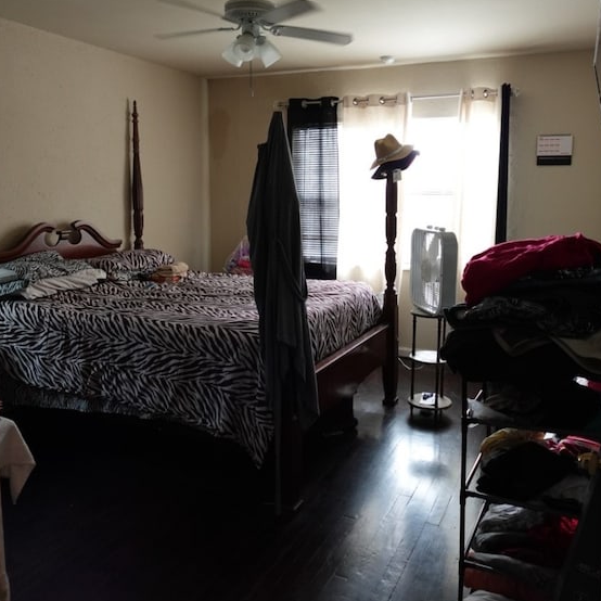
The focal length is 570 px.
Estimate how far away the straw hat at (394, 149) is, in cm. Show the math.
Edges: (373, 160), (413, 149)
Physical span ~ 27.5 cm
Span in the image = sqrt((413 - 373)**2 + (160 - 149)**2) = 41 px
Distance from the camera = focal length * physical span / span in the image = 570 * 27.5 / 41 = 382.3 cm
